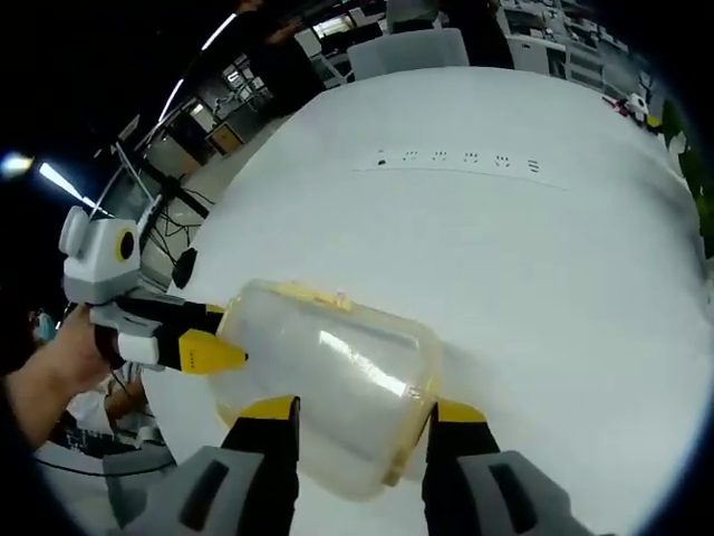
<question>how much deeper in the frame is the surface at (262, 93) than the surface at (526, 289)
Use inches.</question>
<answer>Just about 112.4 in.</answer>
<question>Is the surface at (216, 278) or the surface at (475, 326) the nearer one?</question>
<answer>The surface at (475, 326) is nearer the lens.</answer>
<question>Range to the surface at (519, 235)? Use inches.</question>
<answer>Estimated at 7.2 in.</answer>
